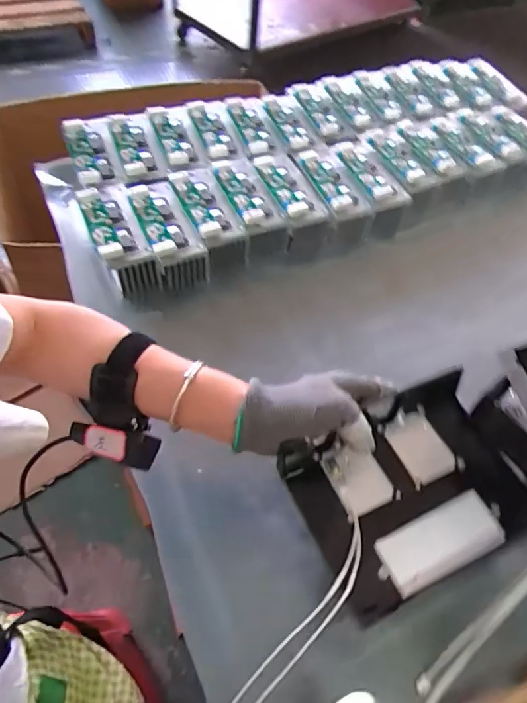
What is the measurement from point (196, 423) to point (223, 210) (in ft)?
1.00

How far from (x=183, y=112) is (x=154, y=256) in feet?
0.96

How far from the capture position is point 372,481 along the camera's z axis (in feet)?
1.33

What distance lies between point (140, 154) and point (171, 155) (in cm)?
4.0

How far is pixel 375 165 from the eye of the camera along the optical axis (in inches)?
25.82

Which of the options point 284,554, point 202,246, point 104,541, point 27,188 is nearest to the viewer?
point 284,554

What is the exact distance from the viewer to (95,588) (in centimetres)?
104.1

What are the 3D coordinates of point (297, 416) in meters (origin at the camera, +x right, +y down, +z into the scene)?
(0.025, 0.047, 0.356)

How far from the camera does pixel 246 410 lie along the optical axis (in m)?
0.36

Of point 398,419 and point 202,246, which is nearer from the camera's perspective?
point 398,419

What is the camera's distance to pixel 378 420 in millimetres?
429

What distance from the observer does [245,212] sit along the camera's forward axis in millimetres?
573

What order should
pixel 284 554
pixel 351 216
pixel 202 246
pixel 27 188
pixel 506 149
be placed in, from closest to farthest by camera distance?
pixel 284 554 < pixel 202 246 < pixel 351 216 < pixel 506 149 < pixel 27 188

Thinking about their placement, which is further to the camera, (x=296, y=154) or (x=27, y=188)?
(x=27, y=188)

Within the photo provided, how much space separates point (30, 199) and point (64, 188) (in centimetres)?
66.8

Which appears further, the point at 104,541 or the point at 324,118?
the point at 104,541

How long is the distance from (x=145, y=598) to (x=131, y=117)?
3.043 feet

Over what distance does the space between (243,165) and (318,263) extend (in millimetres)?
166

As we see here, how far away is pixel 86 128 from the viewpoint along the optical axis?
670mm

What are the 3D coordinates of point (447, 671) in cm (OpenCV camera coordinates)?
(13.2, 22.8, 35.2)

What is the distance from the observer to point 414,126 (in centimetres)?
70.3

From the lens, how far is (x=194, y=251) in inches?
22.04

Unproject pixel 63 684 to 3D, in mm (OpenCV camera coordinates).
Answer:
(-172, 288, 426)
